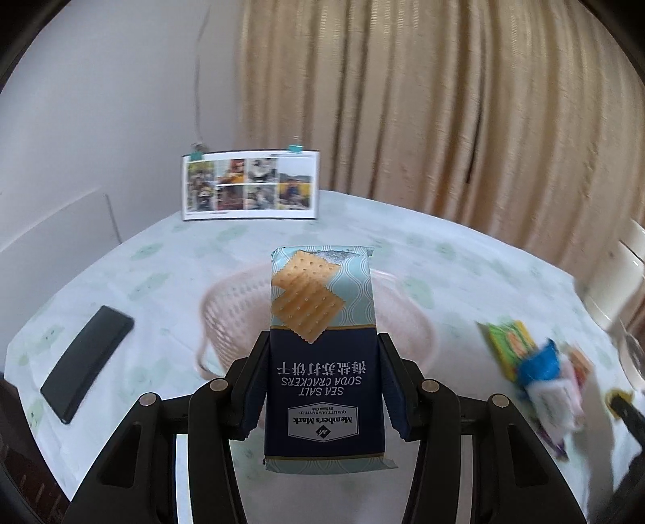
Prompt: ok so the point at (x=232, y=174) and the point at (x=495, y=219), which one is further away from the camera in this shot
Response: the point at (x=495, y=219)

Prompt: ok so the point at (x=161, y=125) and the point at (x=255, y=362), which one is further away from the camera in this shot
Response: the point at (x=161, y=125)

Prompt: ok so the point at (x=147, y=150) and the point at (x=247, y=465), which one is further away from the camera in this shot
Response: the point at (x=147, y=150)

